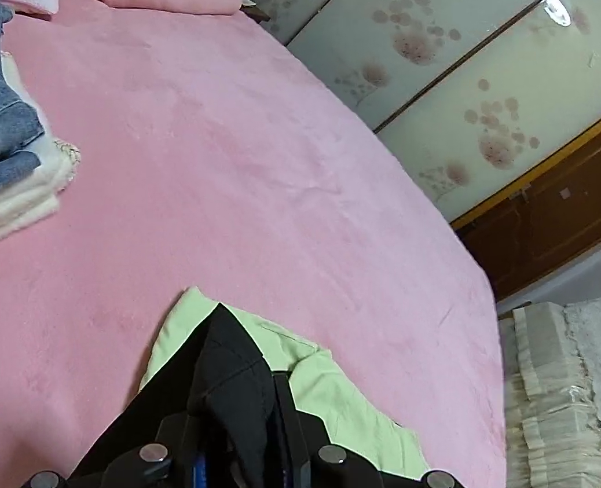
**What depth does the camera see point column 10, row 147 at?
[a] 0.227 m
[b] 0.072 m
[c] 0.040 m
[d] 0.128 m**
[a]

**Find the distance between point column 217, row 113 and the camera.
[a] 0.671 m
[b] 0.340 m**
[a]

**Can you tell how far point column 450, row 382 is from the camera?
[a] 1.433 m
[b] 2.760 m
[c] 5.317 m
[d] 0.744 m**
[d]

